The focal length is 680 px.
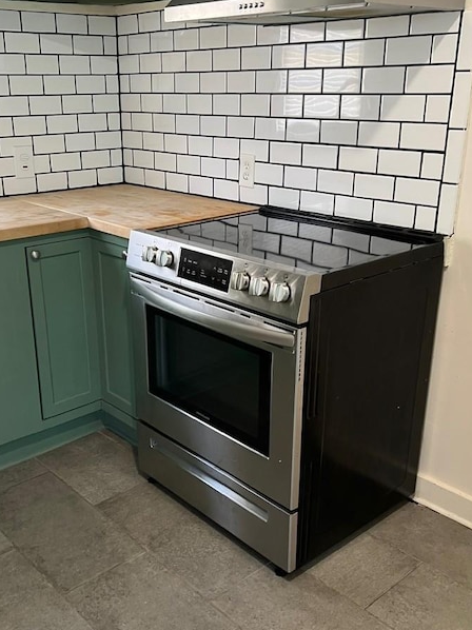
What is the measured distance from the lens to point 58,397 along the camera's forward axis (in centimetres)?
263

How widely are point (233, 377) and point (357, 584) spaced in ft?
2.31

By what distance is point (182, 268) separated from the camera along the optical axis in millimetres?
2017

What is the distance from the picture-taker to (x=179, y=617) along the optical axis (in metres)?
1.84

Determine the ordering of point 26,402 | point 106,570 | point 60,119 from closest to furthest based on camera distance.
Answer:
point 106,570, point 26,402, point 60,119

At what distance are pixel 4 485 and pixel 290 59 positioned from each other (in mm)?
1856

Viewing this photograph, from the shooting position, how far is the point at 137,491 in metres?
2.42

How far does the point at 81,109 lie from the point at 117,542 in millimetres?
1958

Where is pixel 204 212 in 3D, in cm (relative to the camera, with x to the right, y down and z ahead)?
(-12, -39, 256)

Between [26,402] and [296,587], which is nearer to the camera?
[296,587]

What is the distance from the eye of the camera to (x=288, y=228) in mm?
2357

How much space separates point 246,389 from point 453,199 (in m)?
0.85

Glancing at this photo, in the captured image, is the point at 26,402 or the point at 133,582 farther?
the point at 26,402

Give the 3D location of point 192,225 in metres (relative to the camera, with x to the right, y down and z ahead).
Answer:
(-0.15, -0.31, 2.34)

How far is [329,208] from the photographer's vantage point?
243 centimetres

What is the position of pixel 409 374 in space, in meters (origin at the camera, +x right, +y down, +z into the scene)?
(0.55, 0.19, 2.17)

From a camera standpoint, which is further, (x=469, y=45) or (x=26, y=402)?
(x=26, y=402)

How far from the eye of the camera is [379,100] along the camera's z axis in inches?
86.5

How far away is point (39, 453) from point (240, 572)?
1.05 meters

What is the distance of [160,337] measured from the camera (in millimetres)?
2236

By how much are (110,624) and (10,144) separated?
2013mm

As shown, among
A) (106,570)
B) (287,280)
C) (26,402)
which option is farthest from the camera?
(26,402)

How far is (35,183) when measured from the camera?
9.88 feet
